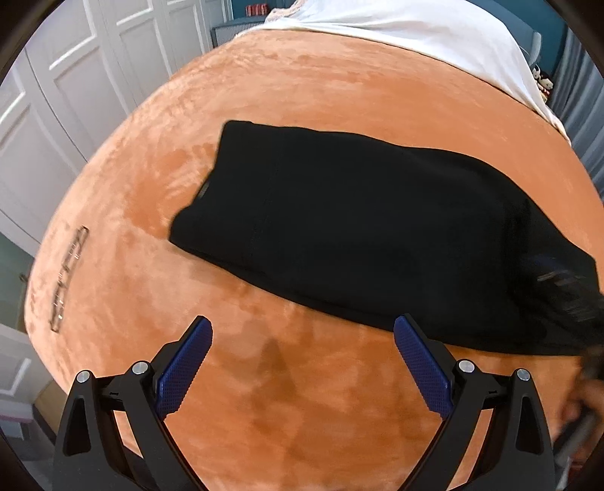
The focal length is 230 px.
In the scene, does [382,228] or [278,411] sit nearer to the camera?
[278,411]

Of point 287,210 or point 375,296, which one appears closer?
point 375,296

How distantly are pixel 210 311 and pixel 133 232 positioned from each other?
0.443ft

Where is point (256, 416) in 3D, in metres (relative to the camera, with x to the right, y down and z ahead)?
(-0.035, 0.120, 0.139)

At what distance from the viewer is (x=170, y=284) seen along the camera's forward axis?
182 mm

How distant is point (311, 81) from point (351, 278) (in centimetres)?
38.5

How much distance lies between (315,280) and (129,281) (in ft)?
0.589

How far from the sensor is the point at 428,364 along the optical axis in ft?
0.242

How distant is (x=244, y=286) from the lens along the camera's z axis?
18.4 centimetres

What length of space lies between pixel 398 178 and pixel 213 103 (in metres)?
0.325

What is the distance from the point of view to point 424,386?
7.3 centimetres

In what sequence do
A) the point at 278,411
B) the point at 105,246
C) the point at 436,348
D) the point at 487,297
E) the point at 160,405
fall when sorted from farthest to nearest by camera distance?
the point at 105,246
the point at 487,297
the point at 278,411
the point at 436,348
the point at 160,405

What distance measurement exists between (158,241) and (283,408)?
0.191 meters

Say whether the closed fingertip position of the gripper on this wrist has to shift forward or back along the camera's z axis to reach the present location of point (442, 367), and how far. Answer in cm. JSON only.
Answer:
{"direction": "back", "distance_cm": 6.4}

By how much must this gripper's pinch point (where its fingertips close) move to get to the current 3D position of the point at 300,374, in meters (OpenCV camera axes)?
(-0.002, 0.053, 0.023)

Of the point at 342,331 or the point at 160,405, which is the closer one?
the point at 160,405

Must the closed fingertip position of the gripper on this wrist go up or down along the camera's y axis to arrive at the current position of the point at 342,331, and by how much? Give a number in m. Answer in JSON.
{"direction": "down", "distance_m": 0.024}

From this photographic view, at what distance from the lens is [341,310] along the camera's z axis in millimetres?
172

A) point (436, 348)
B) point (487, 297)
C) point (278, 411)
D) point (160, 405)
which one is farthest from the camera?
point (487, 297)

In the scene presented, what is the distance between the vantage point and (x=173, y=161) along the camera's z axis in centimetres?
25.4

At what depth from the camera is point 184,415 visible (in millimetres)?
134

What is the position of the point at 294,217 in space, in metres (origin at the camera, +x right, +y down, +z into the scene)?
(-0.008, -0.030, 0.193)

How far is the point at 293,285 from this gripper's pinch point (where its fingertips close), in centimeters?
4.9

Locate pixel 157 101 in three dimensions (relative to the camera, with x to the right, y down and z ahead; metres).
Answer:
(-0.308, -0.319, 0.338)

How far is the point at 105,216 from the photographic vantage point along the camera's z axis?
213mm

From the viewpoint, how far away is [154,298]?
175 mm

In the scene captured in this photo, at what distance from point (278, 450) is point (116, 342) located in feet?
0.556
